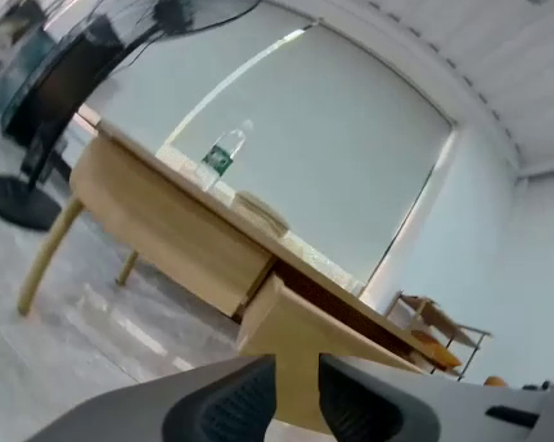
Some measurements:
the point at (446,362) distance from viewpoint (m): 0.743
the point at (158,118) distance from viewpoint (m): 1.528
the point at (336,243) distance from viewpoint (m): 1.419
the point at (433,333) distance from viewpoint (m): 1.102
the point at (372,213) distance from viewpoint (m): 1.469
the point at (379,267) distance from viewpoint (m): 1.378
